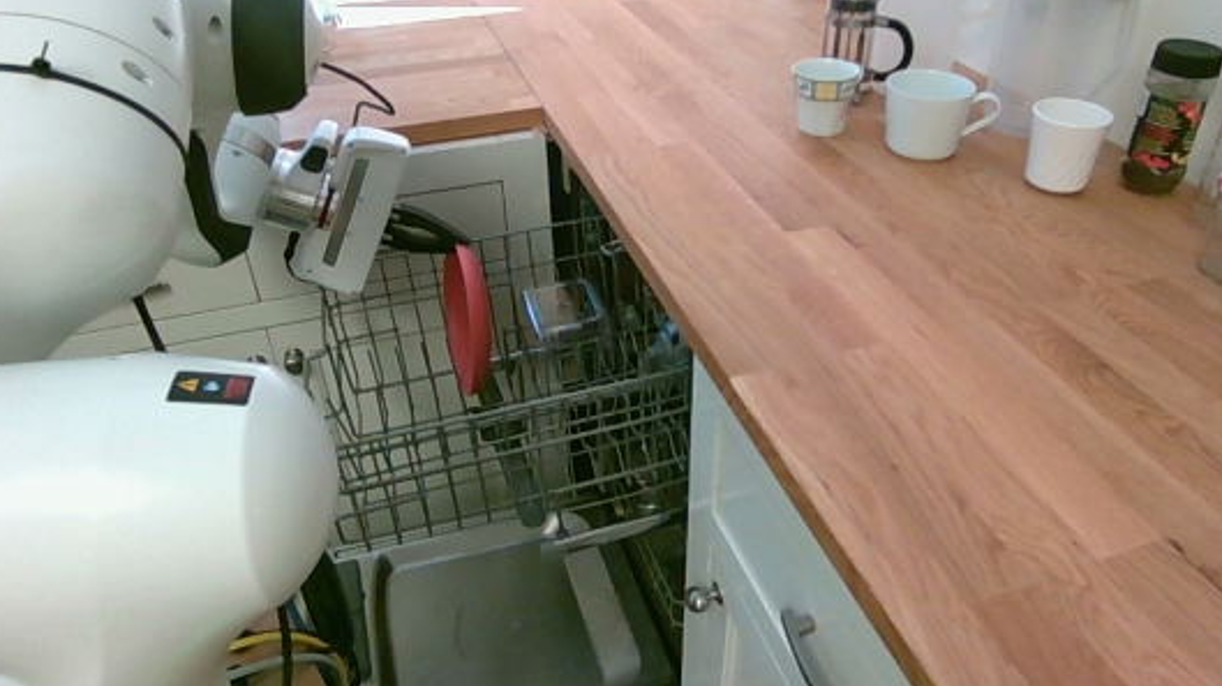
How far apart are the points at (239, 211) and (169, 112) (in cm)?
19.1
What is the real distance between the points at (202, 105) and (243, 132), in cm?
16.5
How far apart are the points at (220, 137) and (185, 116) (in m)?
0.17
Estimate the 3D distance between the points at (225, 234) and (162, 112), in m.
0.19
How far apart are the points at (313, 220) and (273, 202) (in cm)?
5.1
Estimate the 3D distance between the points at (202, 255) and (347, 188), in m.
0.19
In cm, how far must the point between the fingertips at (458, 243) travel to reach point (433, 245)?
3.2
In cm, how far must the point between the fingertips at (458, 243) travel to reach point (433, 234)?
3.6
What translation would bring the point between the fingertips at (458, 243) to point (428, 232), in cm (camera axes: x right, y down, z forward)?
-3.0, -1.2, -2.6
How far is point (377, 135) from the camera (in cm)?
100.4
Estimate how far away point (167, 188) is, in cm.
76.0
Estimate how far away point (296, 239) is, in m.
1.05
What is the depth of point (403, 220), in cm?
105.1
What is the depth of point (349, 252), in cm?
105.0
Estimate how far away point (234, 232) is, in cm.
87.4
